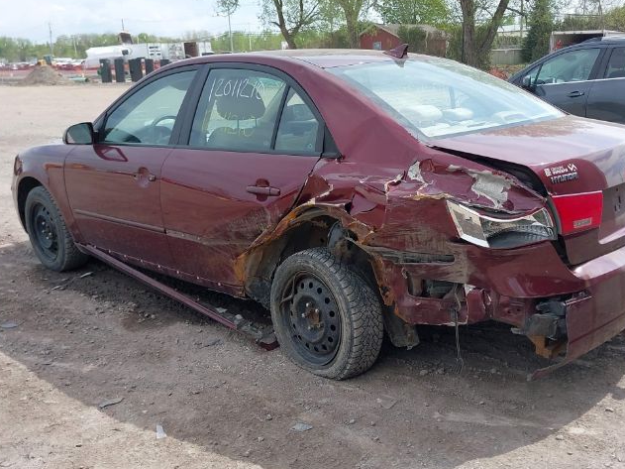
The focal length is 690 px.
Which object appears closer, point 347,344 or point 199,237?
point 347,344

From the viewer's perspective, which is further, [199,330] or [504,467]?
[199,330]

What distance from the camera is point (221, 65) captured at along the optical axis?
4.44 m

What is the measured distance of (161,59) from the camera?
51.1m

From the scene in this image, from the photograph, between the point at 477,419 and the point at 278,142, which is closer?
the point at 477,419

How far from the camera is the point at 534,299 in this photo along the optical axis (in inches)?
121

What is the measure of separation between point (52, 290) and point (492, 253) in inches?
153

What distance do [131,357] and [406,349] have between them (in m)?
1.70

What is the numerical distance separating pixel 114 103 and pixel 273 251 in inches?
83.6

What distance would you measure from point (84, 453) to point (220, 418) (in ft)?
2.15

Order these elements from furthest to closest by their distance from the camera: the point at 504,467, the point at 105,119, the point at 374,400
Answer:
the point at 105,119 > the point at 374,400 > the point at 504,467

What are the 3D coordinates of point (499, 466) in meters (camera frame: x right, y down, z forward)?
(0.81, 1.00, 2.96)

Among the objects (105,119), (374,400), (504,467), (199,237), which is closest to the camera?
(504,467)

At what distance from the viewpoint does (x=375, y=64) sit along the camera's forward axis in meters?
4.16

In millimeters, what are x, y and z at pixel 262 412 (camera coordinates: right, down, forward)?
(-253, 914, 3569)

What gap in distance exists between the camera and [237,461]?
3.17 meters

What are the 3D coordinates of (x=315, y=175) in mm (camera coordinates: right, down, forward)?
(17, -306, 3640)

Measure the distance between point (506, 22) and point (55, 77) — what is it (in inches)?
1200

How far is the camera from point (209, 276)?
4.43m

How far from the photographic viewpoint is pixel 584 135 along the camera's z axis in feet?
11.6

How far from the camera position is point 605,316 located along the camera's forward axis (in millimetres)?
3162

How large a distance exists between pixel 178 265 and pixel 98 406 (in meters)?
1.15

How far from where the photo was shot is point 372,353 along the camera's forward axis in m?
3.69
